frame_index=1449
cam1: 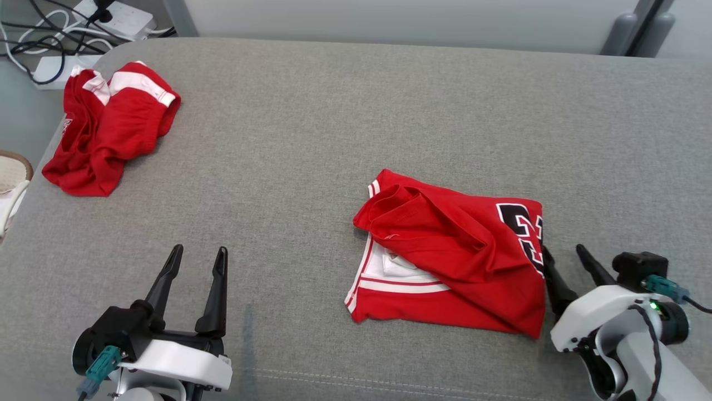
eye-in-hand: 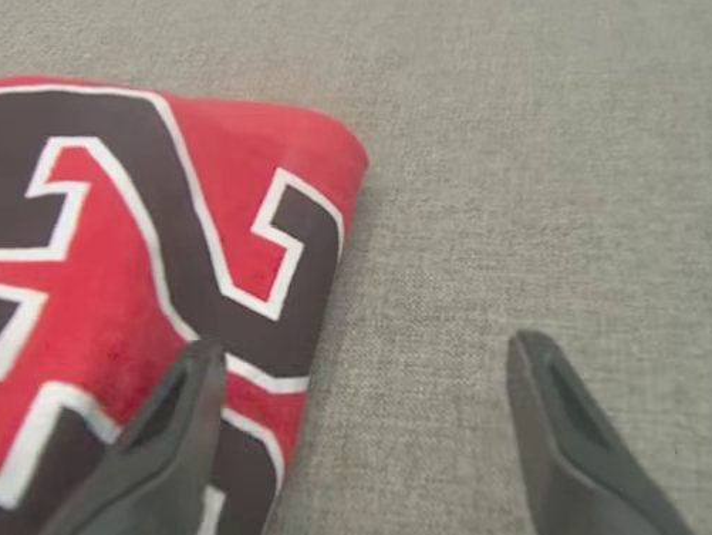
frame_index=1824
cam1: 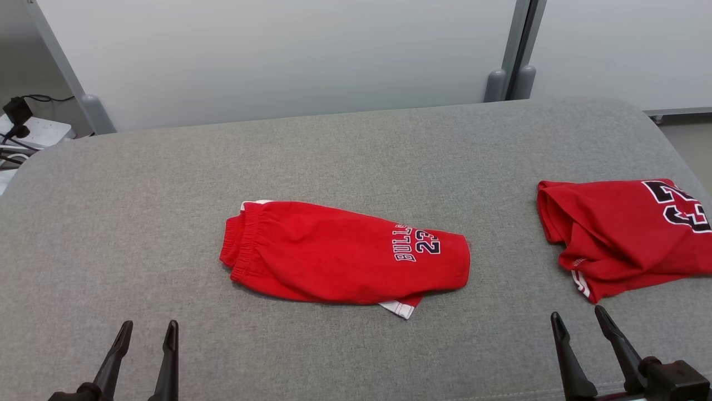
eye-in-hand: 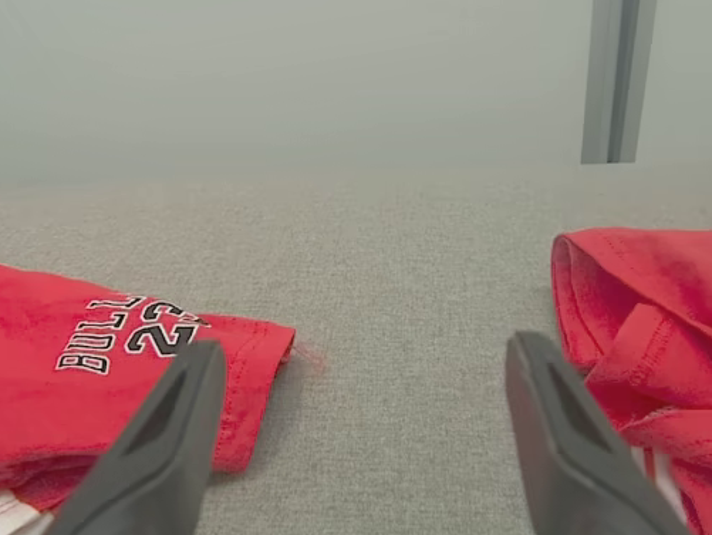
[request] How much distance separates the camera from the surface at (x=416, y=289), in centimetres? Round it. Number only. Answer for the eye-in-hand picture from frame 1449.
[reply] 14
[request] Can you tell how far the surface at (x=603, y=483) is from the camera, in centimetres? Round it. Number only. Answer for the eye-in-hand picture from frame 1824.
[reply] 8
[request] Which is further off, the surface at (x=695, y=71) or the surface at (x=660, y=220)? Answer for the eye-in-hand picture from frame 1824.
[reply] surface at (x=695, y=71)
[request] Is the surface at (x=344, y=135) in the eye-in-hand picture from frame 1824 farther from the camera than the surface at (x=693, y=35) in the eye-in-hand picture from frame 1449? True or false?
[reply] True
